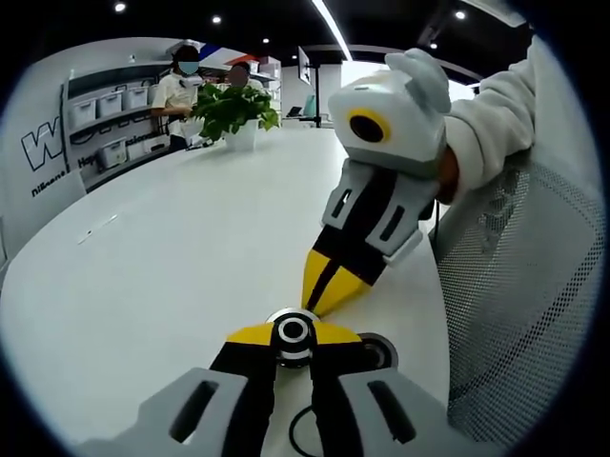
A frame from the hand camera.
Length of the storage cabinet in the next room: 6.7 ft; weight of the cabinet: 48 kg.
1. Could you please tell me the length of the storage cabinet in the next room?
The storage cabinet in the next room is 6.7 ft long.
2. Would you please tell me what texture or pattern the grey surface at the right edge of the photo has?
A mesh of small holes
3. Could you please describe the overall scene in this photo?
A wrist or hand-held camera looks along a long white table in a bright indoor room, with grey, black and yellow gripper fingers around a small round metallic object. Another gripper, held by someone in a light long sleeve, reaches in from the right. In the background there are two people, a leafy plant and shelves holding white bins.
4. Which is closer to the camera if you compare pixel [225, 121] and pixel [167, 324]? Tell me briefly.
Pixel [167, 324], by the look of it.
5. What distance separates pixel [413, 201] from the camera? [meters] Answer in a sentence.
I'd estimate 0.118 metres.
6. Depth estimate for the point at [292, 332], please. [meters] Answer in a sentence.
It's 0.119 metres away.
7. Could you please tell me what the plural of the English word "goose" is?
Geese
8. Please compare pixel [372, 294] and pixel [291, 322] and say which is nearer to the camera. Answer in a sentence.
Pixel [291, 322] is nearer the lens.
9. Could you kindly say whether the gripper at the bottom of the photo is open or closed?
Its fingers are nearly closed, with the tips around a small round object.
